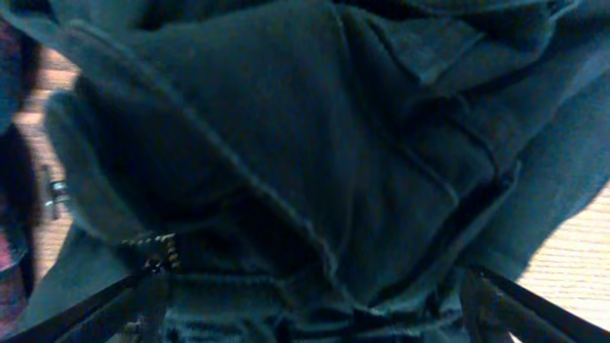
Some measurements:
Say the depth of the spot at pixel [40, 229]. 15.5 centimeters
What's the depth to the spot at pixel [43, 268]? 15.7 centimeters
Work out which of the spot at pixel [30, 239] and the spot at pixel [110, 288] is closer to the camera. the spot at pixel [110, 288]
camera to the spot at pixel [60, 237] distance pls 15.5 centimeters
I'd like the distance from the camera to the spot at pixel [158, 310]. 9.5 centimeters
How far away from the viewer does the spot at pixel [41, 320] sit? 10.7 centimeters
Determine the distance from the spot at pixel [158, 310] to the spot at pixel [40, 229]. 10.7 centimeters
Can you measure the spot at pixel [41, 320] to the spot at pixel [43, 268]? 6.5 centimeters
